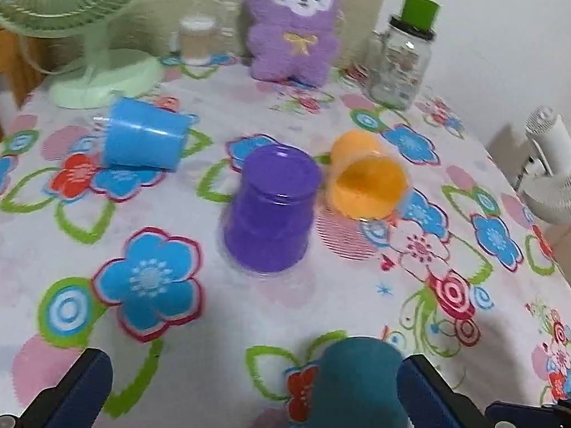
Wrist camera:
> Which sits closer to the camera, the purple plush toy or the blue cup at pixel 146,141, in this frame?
the blue cup
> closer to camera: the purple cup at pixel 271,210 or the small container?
the purple cup
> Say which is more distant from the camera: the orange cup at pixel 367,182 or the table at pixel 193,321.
the orange cup
